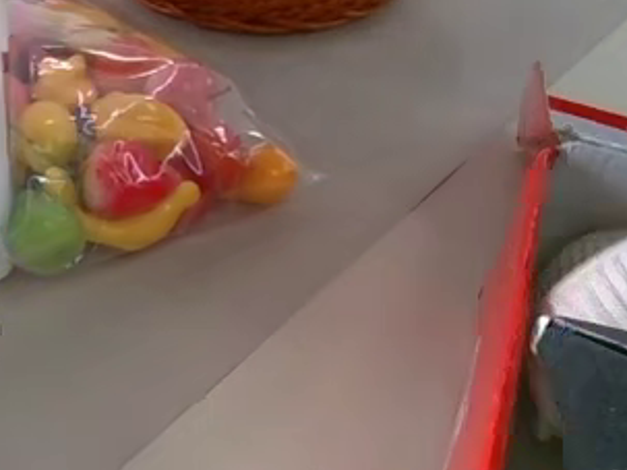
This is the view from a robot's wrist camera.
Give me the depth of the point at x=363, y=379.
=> 11.4 in
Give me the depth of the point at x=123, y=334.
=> 11.3 in
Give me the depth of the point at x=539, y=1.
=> 20.9 in
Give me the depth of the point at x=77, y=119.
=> 12.4 in
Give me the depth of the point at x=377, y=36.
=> 18.8 in
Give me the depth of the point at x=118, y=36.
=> 14.0 in
